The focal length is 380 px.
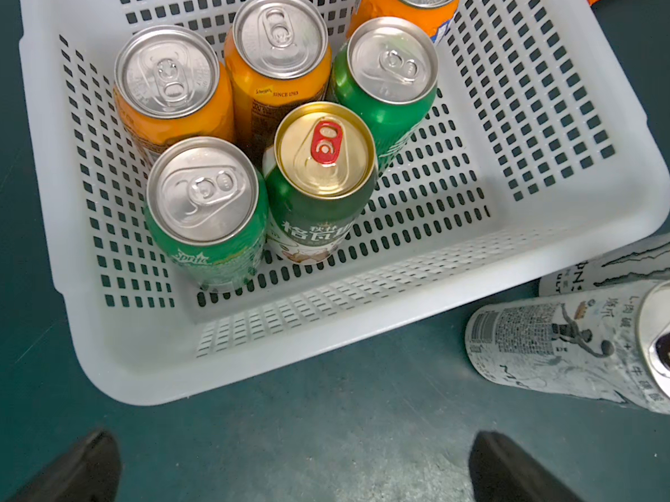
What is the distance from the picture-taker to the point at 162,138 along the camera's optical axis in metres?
0.19

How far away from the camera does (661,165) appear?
24.7 centimetres

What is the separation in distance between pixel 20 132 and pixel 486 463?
373mm

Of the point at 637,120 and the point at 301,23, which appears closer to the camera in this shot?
the point at 301,23

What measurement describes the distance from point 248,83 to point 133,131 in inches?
2.66

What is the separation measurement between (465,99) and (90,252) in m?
0.32

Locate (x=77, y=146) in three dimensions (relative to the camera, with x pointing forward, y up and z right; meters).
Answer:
(0.199, 0.056, -0.147)

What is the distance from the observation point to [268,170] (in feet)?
0.65

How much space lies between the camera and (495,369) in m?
0.28

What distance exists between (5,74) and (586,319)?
446 millimetres

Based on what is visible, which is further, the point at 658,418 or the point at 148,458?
the point at 658,418

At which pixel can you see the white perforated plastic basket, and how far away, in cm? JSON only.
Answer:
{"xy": [287, 345], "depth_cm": 18.5}

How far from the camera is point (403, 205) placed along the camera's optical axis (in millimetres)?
326

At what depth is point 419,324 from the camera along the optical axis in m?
0.31

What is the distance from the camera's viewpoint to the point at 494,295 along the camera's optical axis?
1.077 feet

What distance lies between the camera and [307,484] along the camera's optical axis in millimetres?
271

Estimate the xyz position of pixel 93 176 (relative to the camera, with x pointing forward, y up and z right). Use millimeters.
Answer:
(205, 41, -142)

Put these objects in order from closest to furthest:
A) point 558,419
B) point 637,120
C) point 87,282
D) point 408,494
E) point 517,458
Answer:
point 517,458, point 87,282, point 637,120, point 408,494, point 558,419
